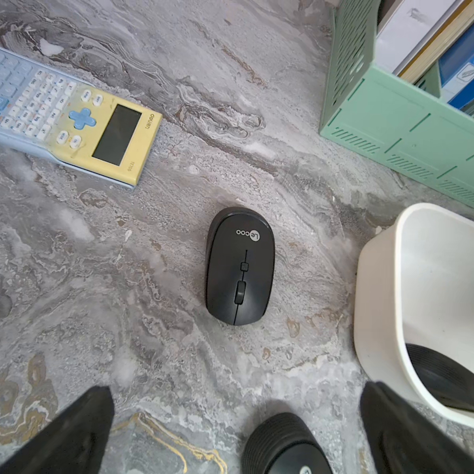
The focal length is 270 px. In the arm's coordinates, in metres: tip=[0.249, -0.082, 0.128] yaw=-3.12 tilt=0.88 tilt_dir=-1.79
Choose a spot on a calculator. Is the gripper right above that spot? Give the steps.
Calculator: pixel (2, 97)
Spot straight below the gripper: (192, 373)
Error right in the picture ~ -0.165 m
Error up in the picture ~ 0.193 m
Picture right, in the arm's axes = (cos(yaw), sin(yaw)) = (cos(-3.12), sin(-3.12)) = (-1.000, -0.022)
Picture up, in the arm's axes = (-sin(yaw), cos(yaw)) = (0.022, -1.000)
Move = error right * picture right + error up * picture up = -0.165 * (-1.000, -0.022) + 0.193 * (0.022, -1.000) = (0.169, -0.189) m
New position = tip + move = (0.249, -0.082) + (0.169, -0.189) = (0.418, -0.271) m
Length of the move = sqrt(0.169**2 + (-0.189)**2) = 0.254 m
Lined up (within 0.02 m)? 0.254 >= 0.02, so no
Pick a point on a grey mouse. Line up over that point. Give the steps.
Grey mouse: pixel (239, 239)
Spot straight below the gripper: (192, 373)
Error right in the picture ~ 0.029 m
Error up in the picture ~ 0.093 m
Picture right, in the arm's axes = (cos(yaw), sin(yaw)) = (cos(-3.12), sin(-3.12)) = (-1.000, -0.022)
Picture up, in the arm's axes = (-sin(yaw), cos(yaw)) = (0.022, -1.000)
Move = error right * picture right + error up * picture up = 0.029 * (-1.000, -0.022) + 0.093 * (0.022, -1.000) = (-0.027, -0.094) m
New position = tip + move = (0.249, -0.082) + (-0.027, -0.094) = (0.222, -0.176) m
Length of the move = sqrt((-0.027)**2 + (-0.094)**2) = 0.098 m
Lined up to begin with (within 0.02 m)? 0.098 >= 0.02, so no
